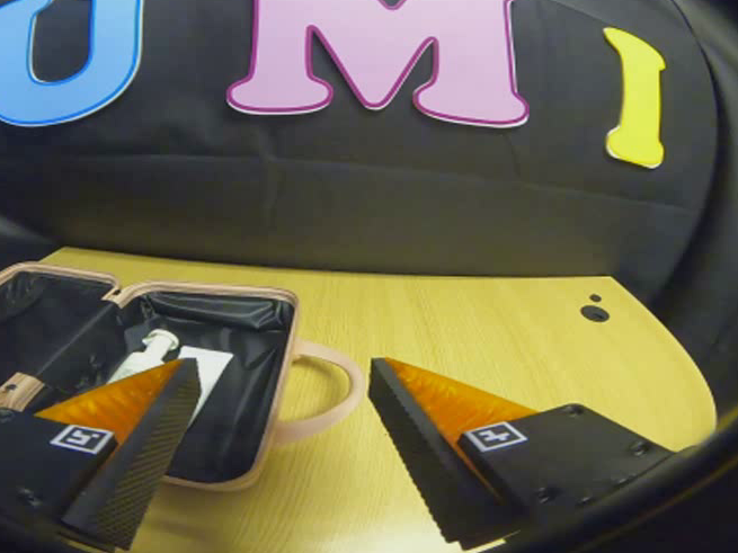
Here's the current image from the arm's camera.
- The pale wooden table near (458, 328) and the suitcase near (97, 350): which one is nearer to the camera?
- The suitcase is closer.
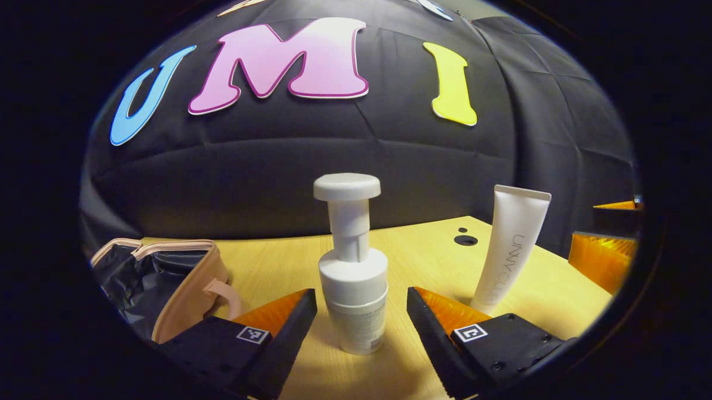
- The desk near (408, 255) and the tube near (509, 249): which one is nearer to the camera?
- The tube is closer.
